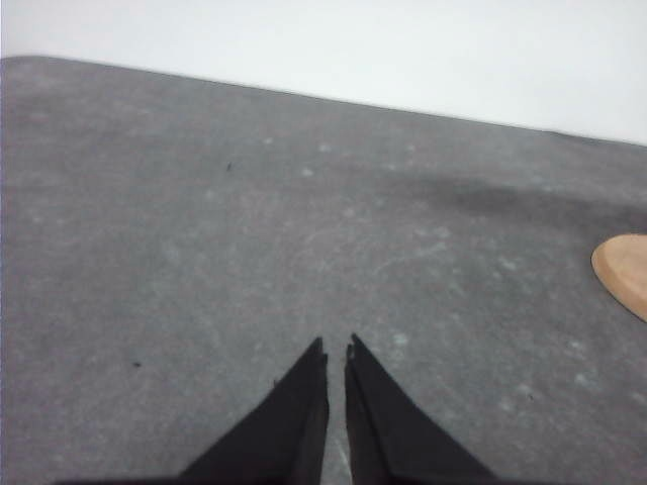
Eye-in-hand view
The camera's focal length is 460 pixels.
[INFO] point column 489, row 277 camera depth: 14.5 inches
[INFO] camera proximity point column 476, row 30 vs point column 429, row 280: point column 429, row 280
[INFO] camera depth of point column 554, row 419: 10.2 inches
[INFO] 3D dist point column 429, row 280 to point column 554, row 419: 5.0 inches
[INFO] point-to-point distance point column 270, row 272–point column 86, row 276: 4.6 inches
